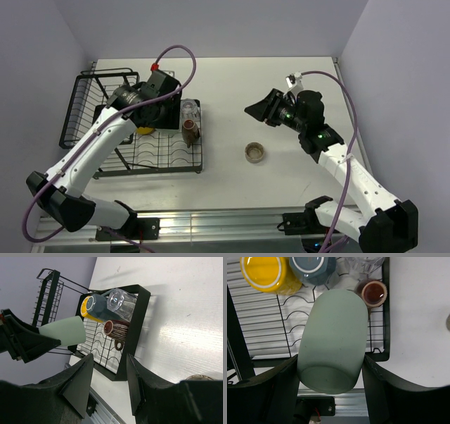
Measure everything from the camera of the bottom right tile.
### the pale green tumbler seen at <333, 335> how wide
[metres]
approx. 0.06 m

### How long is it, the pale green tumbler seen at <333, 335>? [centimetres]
approx. 11 cm

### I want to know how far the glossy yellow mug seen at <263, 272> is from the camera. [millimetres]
approx. 229 mm

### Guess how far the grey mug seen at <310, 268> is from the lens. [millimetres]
approx. 198 mm

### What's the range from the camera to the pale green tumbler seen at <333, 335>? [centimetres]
approx. 11 cm

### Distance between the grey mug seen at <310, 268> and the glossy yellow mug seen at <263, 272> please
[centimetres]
approx. 9 cm

